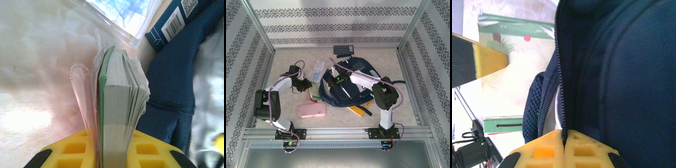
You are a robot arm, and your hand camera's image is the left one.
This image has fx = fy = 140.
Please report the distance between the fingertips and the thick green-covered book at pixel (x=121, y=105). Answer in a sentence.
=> The thick green-covered book at pixel (x=121, y=105) lies roughly 0.051m from the fingertips.
